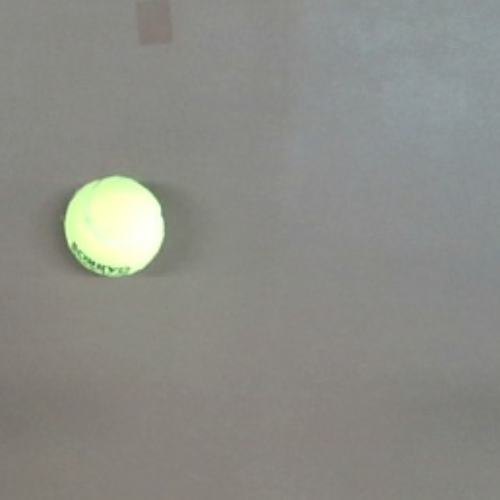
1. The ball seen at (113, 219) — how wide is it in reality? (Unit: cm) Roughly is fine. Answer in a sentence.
The breadth of the ball seen at (113, 219) is about 7 centimeters.
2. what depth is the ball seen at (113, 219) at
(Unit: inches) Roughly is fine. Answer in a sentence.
The estimated depth of the ball seen at (113, 219) from the camera is 19 inches.
